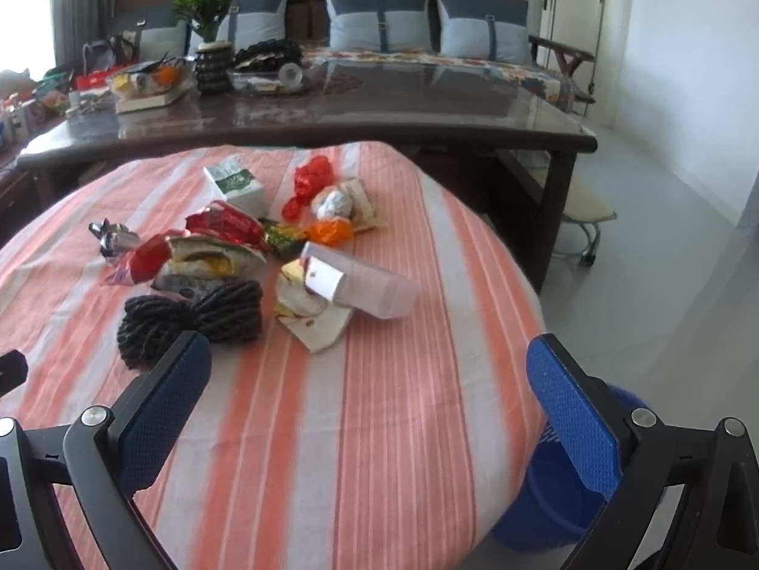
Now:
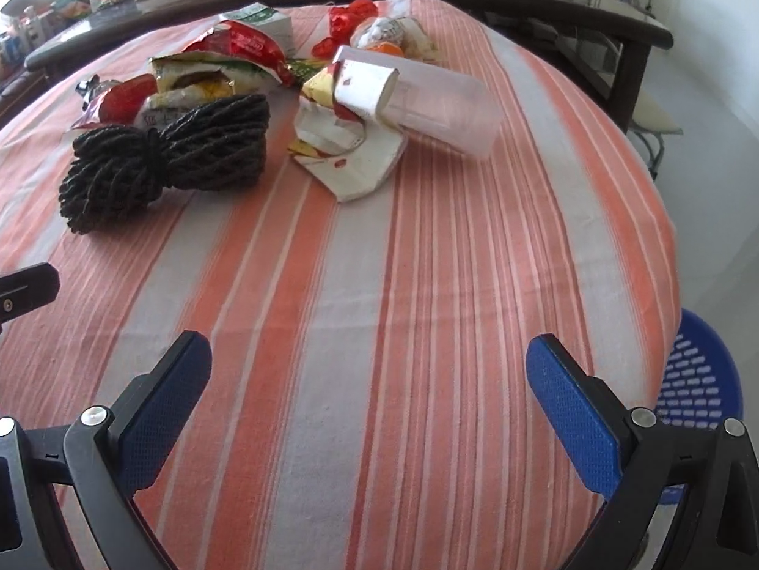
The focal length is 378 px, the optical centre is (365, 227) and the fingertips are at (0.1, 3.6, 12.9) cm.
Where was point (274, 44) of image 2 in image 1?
[256, 225]
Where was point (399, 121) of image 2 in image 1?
[347, 302]
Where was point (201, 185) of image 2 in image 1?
[220, 342]
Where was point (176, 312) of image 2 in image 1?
[216, 425]
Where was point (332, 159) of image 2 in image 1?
[304, 319]
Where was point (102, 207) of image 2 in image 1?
[153, 355]
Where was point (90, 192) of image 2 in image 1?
[144, 345]
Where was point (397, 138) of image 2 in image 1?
[347, 309]
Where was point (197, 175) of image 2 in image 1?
[219, 337]
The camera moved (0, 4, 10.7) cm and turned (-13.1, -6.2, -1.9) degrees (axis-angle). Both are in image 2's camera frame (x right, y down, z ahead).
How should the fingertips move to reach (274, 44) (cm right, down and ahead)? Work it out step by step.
In image 1: (256, 225)
Lens distortion: too large to triangulate
Depth by eye ~ 22.7 cm
Right of the camera ~ -6.2 cm
Down from the camera ~ -12.2 cm
From the fingertips = (right, down, depth) - fingertips = (-6.2, -12.2, 22.7) - (0.1, 3.6, 12.9) = (-6.3, -15.8, 9.8) cm
Between the fingers? no
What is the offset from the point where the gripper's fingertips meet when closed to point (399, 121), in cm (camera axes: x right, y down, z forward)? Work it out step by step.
In image 1: (347, 302)
Lens distortion: small
Without the rotation = (347, 302) rotated by (13.1, 6.2, 1.9) degrees = (387, 215)
Parallax in y = 215 - 121 = 94 px
Pixels from centre = 215 - 227 = -12 px
Depth = (focal length * move down - pixels from centre * move ahead) / parallax = (378 * 4 - (-12) * 10.7) / 94 = (1512 - (-128.4)) / 94 = 1640.4 / 94 = 17.5 cm
Right of the camera = (x - centre x) * depth / focal length = (399 - 365) * 17.5 / 378 = 1.6 cm
Down from the camera = (y - centre y) * depth / focal length = (121 - 227) * 17.5 / 378 = -4.9 cm
From the fingertips = (right, down, depth) - fingertips = (1.6, -4.9, 17.5) - (0.1, 3.6, 12.9) = (1.5, -8.5, 4.6) cm
Between the fingers? no
